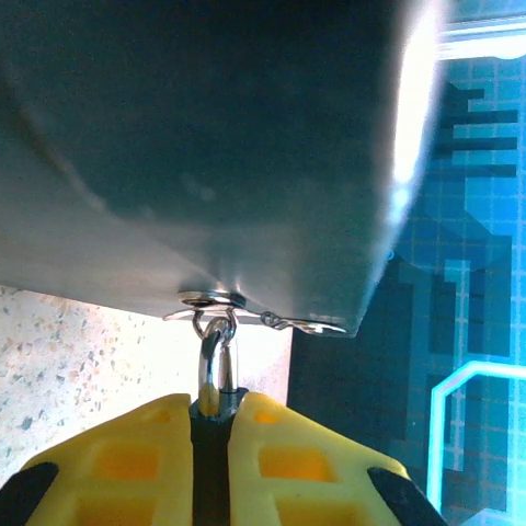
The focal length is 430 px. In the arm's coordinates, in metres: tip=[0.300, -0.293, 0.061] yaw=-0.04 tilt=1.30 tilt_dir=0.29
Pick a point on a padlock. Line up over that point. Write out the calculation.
Padlock: at (216, 373)
Going straight down, the gripper lands at: (21, 387)
Error right in the picture ≈ -0.004 m
Error up in the picture ≈ 0.013 m
Picture right, in the arm's axes = (cos(yaw), sin(yaw)) = (cos(-0.04), sin(-0.04)) = (0.999, -0.040)
Picture up, in the arm's axes = (-sin(yaw), cos(yaw)) = (0.040, 0.999)
Move = error right × picture right + error up × picture up = -0.004 × (0.999, -0.040) + 0.013 × (0.040, 0.999) = (-0.003, 0.013) m
Target = tip + move = (0.300, -0.293) + (-0.003, 0.013) = (0.297, -0.280) m
Length of the move = √((-0.003)² + 0.013²) = 0.013 m
Lined up before moving (within 0.02 m)? 0.013 < 0.02, so yes
